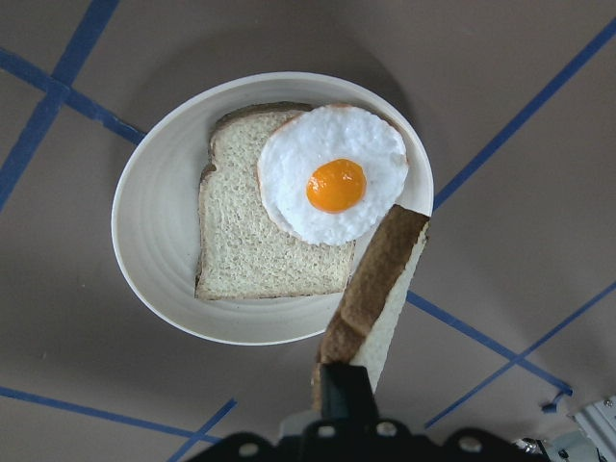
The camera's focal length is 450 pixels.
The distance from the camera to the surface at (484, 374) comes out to 19.2 inches.
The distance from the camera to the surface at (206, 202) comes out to 10.4 inches.
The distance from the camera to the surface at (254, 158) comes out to 10.0 inches.
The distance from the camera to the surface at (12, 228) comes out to 10.5 inches.
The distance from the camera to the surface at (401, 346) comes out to 16.6 inches.
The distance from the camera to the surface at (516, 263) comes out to 15.3 inches.
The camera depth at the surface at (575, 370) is 20.8 inches.
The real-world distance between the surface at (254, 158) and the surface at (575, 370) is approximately 19.1 inches.
